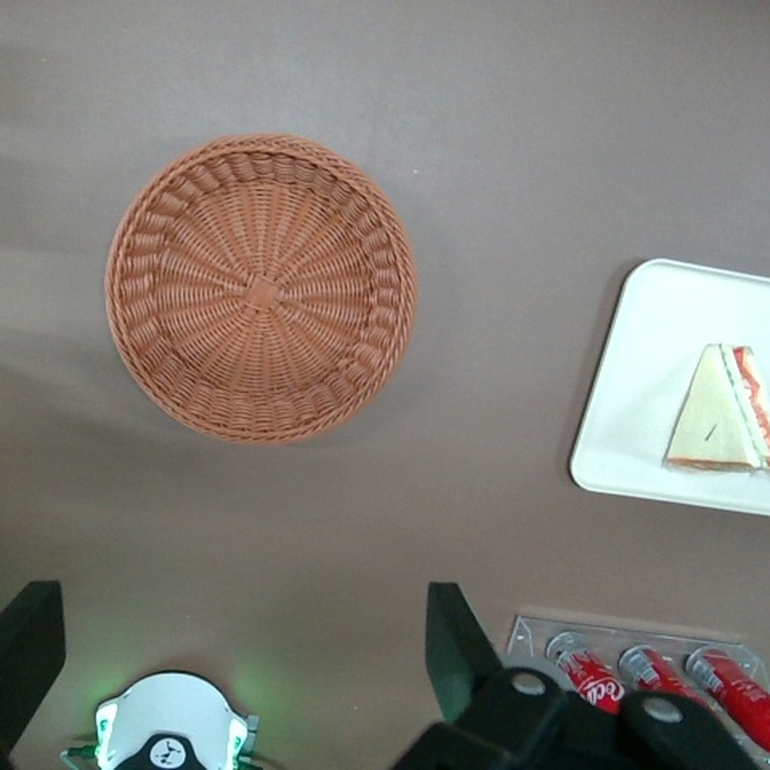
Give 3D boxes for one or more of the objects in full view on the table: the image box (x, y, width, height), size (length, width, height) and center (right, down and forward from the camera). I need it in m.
round wicker basket: [106, 135, 309, 308], [0.282, 0.282, 0.058], [-0.120, -0.089, 0.606] m

